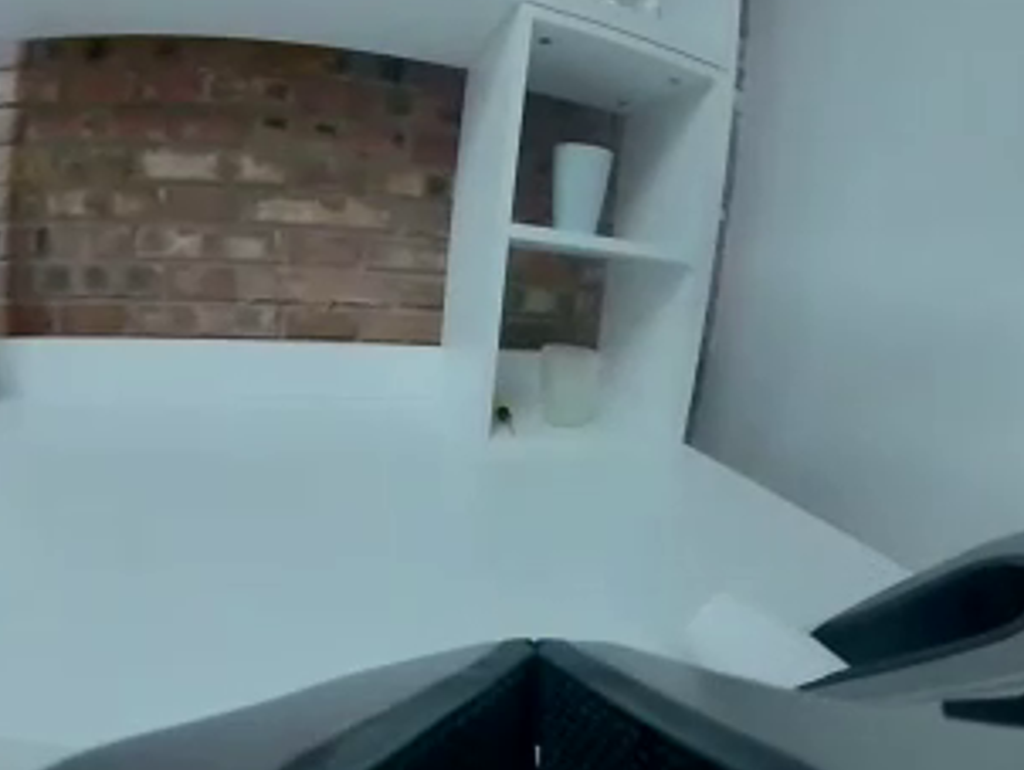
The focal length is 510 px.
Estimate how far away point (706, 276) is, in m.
0.660
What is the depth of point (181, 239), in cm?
65.8
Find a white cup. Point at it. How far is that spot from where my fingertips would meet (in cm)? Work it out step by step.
Where the fingertips would meet: at (583, 634), depth ≈ 11.0 cm
White cup: at (578, 167), depth ≈ 63.3 cm
Ahead = object depth − fingertip depth = 63.3 − 11.0 = 52.3 cm
Right of the fingertips ≈ 3.1 cm
Down from the fingertips ≈ -35.5 cm
Distance = √(ahead² + right² + down²) = √(52.3² + 3.1² + (-35.5)²) = 63.3 cm
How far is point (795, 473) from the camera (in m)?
0.933
